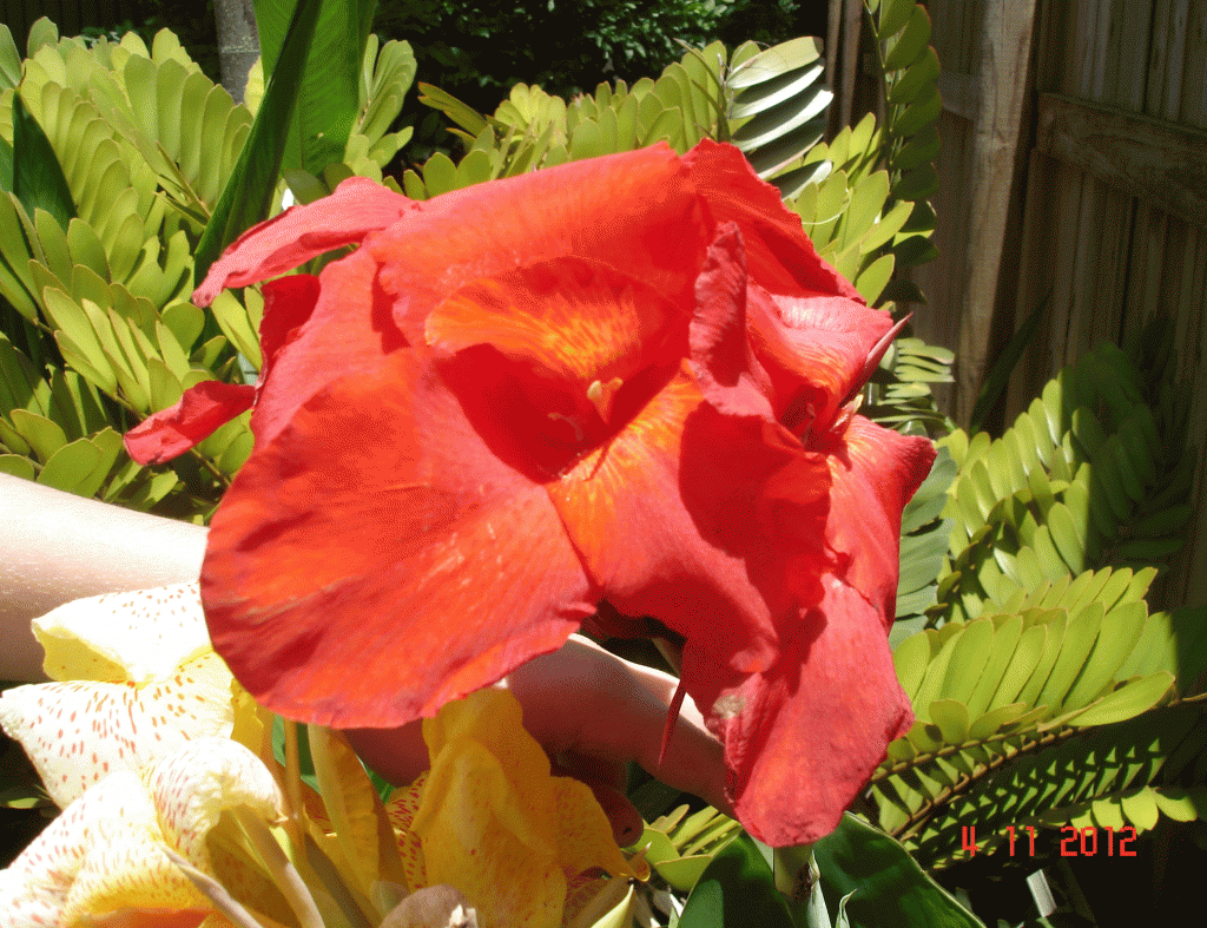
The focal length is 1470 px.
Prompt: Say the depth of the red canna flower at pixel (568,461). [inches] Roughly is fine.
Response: 13 inches.

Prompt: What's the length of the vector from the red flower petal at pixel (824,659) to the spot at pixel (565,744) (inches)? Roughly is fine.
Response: 6 inches.

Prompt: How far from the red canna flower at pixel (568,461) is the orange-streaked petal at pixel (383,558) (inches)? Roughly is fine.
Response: 2 inches.

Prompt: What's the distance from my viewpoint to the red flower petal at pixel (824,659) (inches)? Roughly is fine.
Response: 13 inches.

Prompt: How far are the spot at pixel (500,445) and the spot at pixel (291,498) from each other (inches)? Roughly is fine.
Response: 2 inches.

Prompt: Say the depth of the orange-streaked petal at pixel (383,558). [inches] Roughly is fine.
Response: 12 inches.

